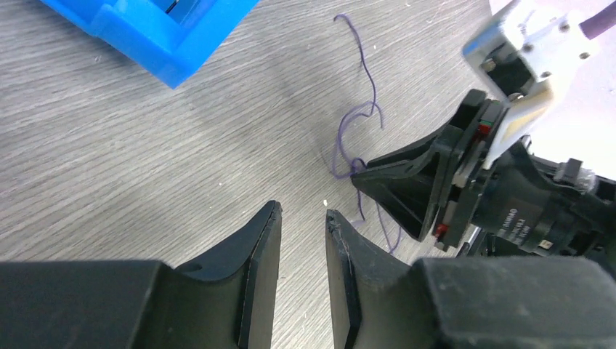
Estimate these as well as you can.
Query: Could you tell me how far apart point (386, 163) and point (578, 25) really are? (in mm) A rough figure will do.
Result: It comes to 152 mm.
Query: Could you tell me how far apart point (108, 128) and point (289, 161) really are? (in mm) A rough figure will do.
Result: It comes to 122 mm.
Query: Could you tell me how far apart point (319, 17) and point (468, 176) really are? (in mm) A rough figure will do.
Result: It comes to 186 mm.
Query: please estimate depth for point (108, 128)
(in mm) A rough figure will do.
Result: 167 mm or so.
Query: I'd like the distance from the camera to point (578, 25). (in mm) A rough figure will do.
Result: 152 mm or so.
